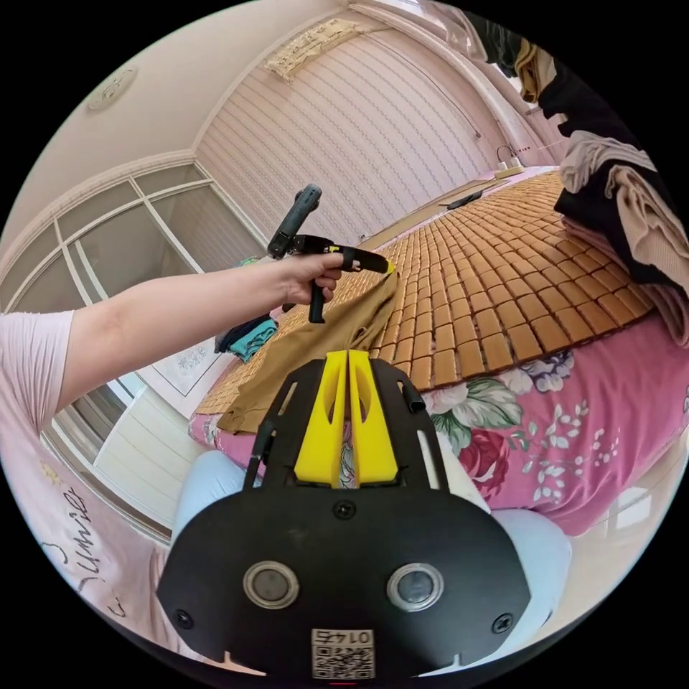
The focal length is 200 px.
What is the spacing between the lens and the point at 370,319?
30.1 centimetres

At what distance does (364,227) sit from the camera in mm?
1644

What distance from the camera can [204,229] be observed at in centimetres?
196.7

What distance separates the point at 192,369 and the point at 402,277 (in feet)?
4.404

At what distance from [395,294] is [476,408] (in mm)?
258

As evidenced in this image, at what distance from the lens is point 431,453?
0.203 feet

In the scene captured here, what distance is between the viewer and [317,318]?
0.333 meters

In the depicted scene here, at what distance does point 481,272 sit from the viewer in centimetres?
21.1

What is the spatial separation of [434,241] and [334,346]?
0.390 m

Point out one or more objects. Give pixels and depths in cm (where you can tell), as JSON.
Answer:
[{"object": "pink floral bedspread", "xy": [573, 417]}, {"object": "mustard-yellow long-sleeve garment", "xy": [316, 351], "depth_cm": 35.4}]

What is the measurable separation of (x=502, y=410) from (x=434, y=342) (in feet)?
0.330

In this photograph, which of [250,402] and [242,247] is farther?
[242,247]

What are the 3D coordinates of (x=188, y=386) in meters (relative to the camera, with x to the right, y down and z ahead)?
(-0.996, 0.227, 1.035)

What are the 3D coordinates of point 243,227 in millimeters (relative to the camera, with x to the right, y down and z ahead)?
(-1163, -1401, 1871)

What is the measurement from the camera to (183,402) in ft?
3.224

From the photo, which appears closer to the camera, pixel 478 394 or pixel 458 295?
pixel 478 394

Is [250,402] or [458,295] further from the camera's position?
[250,402]

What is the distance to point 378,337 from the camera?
0.266 metres
